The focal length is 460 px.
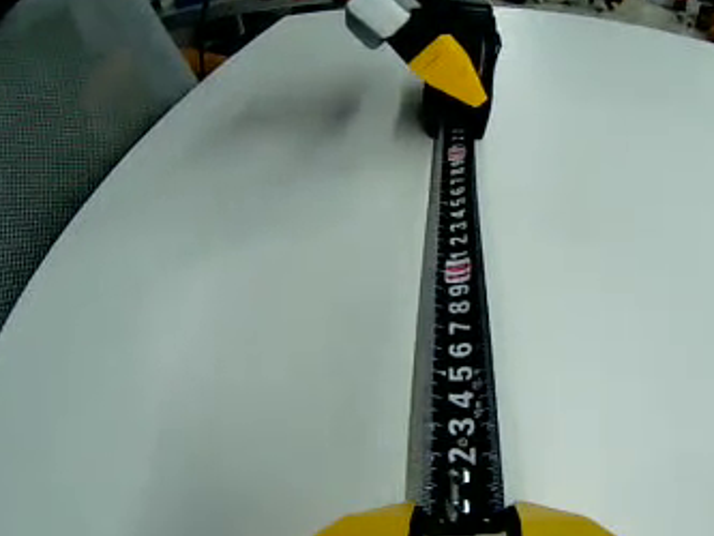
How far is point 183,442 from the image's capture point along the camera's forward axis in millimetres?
156

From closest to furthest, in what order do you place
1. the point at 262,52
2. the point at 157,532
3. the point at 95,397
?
the point at 157,532, the point at 95,397, the point at 262,52

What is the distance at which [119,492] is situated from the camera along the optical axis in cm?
14.3

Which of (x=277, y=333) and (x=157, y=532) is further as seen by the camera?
(x=277, y=333)

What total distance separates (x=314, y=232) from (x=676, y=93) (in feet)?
1.24

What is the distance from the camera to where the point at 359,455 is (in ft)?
0.47

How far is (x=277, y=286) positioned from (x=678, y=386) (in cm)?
17.8

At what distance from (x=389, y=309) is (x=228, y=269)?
0.284 ft

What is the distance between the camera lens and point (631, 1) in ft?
11.88

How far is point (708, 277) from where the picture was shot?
6.87 inches

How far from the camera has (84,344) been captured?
0.20 metres

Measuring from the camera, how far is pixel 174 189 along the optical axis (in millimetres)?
286

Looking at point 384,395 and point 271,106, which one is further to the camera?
point 271,106

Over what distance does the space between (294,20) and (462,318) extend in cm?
61.1

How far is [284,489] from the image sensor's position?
13.9cm

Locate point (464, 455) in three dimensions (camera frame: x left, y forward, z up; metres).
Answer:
(-0.030, 0.122, -0.055)

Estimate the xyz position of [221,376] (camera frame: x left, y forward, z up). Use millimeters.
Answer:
(57, 176, -42)
